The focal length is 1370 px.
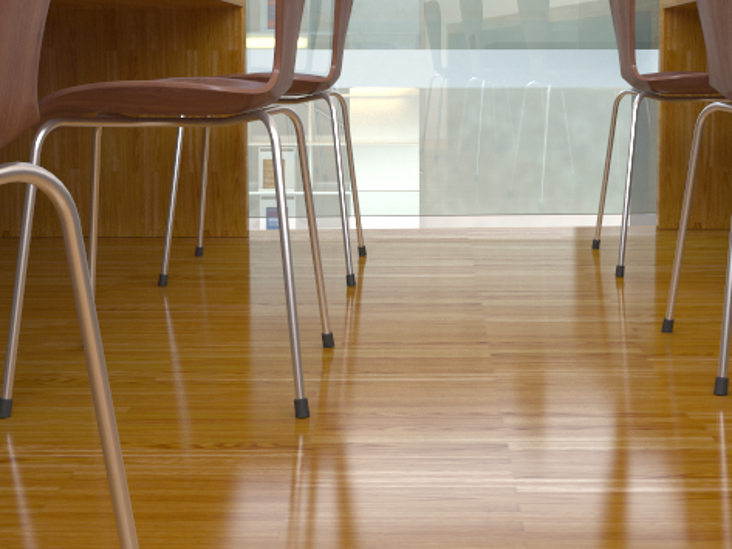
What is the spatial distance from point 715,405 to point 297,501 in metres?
0.61

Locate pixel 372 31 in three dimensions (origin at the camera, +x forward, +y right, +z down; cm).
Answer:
(342, 2, -61)

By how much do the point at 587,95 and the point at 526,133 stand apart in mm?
183

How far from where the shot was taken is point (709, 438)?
5.09 ft

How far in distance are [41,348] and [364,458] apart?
767 millimetres

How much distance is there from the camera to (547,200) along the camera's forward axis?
3.50m

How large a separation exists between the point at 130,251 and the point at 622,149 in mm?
1269

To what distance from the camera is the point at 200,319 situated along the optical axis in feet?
7.56

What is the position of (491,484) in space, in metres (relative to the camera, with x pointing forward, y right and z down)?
(1.40, 0.13, 0.21)

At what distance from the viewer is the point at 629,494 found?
1359 mm

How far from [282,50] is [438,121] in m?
1.77

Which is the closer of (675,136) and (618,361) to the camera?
(618,361)

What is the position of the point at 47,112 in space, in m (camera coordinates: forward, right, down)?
(1.71, -0.39, -0.20)

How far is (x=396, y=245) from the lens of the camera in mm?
3203

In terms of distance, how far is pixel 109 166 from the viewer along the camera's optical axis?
3347mm

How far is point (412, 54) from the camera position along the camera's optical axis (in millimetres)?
3433

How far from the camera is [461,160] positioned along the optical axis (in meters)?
3.48

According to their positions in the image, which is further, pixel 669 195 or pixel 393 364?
pixel 669 195

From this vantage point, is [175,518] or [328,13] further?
[328,13]

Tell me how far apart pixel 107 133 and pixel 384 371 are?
164 centimetres

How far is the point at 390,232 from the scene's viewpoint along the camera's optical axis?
11.3 ft

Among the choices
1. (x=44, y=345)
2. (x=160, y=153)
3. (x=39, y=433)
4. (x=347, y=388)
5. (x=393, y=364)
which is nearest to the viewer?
(x=39, y=433)

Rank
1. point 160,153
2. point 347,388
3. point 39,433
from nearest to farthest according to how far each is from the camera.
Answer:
point 39,433 → point 347,388 → point 160,153
